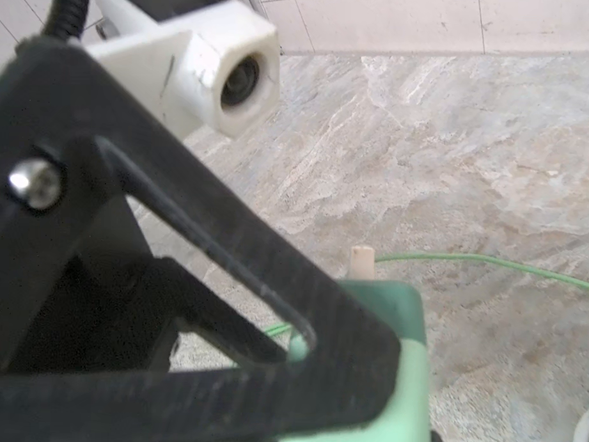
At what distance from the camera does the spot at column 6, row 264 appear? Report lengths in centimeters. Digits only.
7.3
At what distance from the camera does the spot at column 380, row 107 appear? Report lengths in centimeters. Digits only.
51.1
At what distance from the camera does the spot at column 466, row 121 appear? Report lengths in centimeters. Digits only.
42.4
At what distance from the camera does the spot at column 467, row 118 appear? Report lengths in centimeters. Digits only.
42.6
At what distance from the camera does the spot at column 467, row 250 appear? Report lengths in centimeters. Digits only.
32.3
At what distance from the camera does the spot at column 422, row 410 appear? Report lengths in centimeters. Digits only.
7.4
